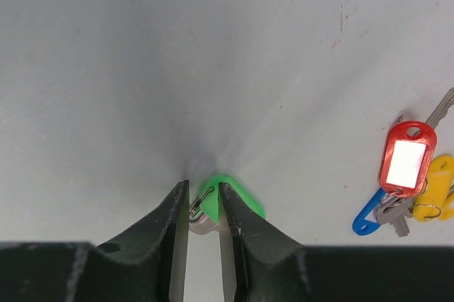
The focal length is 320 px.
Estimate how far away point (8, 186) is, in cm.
13.0
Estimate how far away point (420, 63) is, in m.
0.16
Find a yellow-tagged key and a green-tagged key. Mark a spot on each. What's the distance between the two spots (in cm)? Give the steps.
Yellow-tagged key: at (429, 203), depth ≈ 20.3 cm
Green-tagged key: at (204, 216), depth ≈ 16.6 cm
Offset across the image ≈ 14.4 cm
Depth offset = 20.3 − 16.6 = 3.7 cm
Distance = √(offset across the image² + depth offset²) = √(14.4² + 3.7²) = 14.9 cm
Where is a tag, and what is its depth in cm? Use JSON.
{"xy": [411, 140], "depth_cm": 16.8}
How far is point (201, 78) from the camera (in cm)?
13.0
